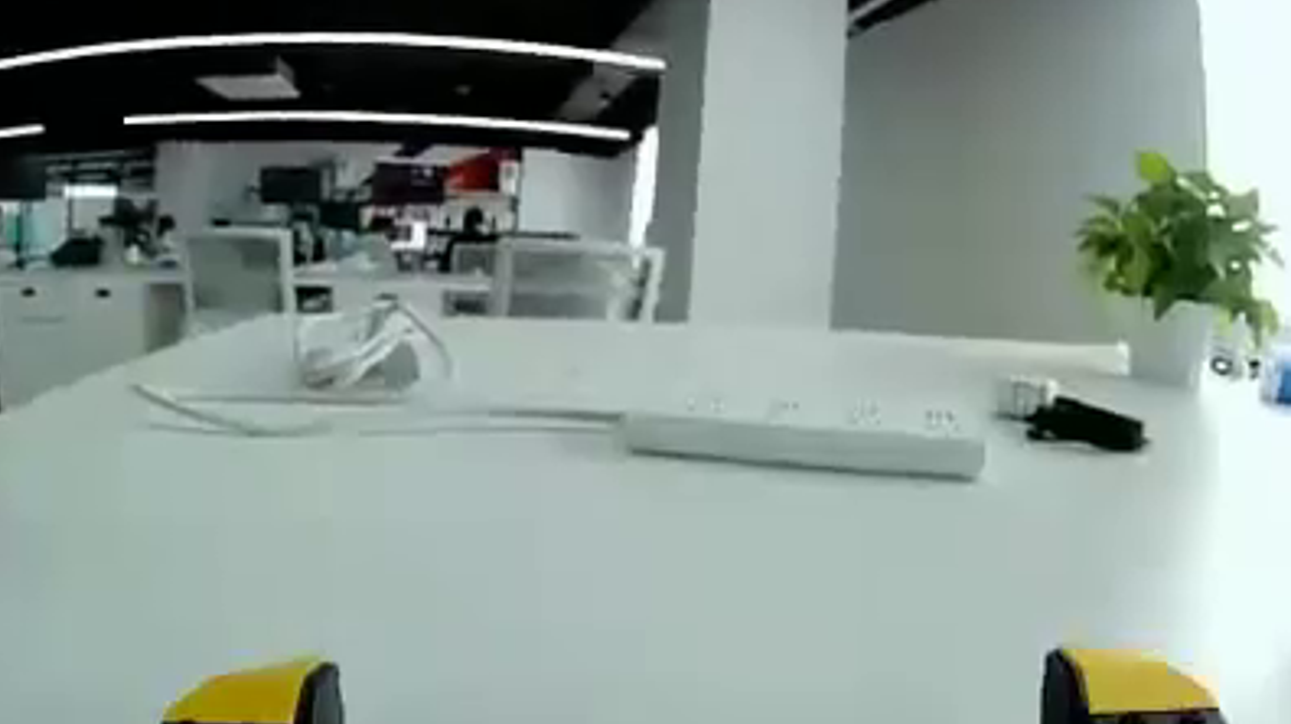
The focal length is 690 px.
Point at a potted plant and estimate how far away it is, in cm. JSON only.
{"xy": [1178, 246], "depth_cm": 81.3}
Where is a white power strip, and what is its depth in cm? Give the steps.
Pixel: (852, 438)
Opposite edges: (620, 425), (982, 443)
Size in pixels = sqrt((982 - 620)**2 + (443 - 425)**2) = 362 px
Physical size ~ 20.1 cm
Depth = focal length * physical size / size in pixels = 690 * 20.1 / 362 = 38.3 cm
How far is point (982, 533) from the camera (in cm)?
27.1
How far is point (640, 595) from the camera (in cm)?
21.1
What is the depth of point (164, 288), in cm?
202.8
